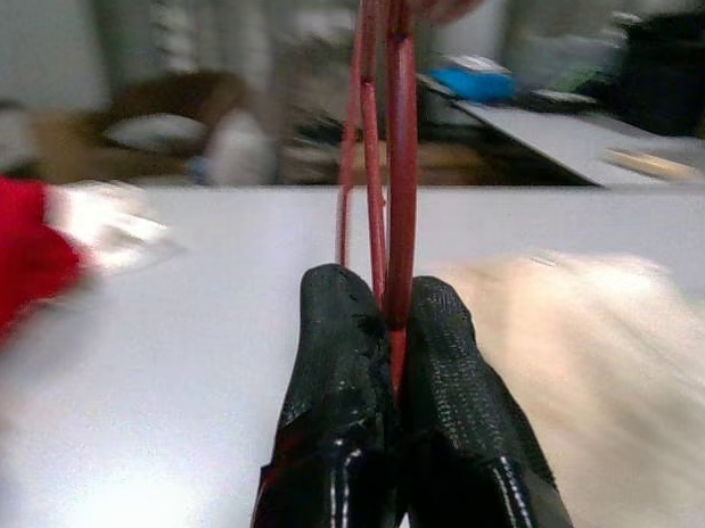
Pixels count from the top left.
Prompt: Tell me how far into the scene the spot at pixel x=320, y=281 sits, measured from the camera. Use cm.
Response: 8.3 cm

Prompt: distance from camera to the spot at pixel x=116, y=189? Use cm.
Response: 52.6 cm

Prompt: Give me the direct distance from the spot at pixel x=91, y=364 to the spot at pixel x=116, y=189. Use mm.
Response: 285 mm

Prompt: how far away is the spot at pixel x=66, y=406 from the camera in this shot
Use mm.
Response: 272 mm

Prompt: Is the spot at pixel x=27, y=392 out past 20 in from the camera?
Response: No

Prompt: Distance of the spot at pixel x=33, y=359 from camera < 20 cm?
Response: No

